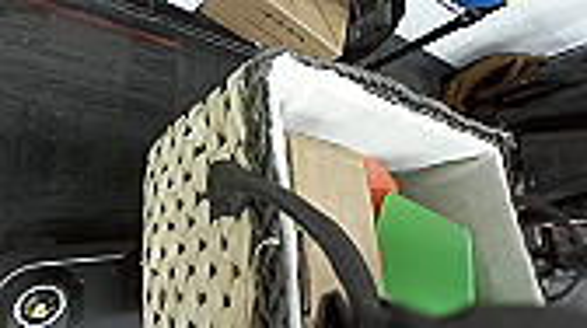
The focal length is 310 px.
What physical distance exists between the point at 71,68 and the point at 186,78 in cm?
27.3

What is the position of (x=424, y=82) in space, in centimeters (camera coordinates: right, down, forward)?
(74.5, -50.1, 172.3)

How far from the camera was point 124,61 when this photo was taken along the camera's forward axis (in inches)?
31.42

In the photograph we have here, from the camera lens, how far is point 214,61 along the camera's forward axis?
0.954 m

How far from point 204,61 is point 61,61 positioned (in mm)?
356

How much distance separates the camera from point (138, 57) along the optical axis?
0.821m

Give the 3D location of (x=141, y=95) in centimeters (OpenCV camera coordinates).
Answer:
(-38.3, -19.9, 81.0)

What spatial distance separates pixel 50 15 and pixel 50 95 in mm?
197

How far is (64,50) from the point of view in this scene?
0.724 m

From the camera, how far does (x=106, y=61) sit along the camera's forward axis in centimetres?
77.3

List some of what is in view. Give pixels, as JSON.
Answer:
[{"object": "dark charcoal carpet floor", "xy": [78, 130]}, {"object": "small rectangular basket", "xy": [263, 218]}]

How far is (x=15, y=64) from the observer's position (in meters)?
0.666

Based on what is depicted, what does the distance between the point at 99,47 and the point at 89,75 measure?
0.080 meters

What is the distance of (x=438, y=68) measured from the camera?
185.1 cm

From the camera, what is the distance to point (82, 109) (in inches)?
28.67
